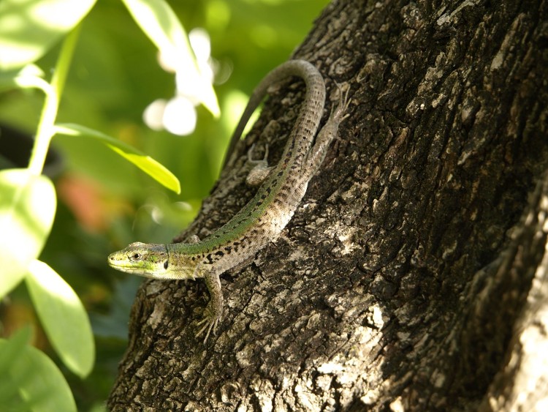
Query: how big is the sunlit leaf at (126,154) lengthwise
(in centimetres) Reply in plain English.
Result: I'd put the sunlit leaf at (126,154) at 3.7 centimetres.
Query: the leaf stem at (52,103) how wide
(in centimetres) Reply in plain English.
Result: About 0.4 centimetres.
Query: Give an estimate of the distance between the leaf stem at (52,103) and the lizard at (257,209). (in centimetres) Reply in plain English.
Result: Roughly 9.0 centimetres in a straight line.
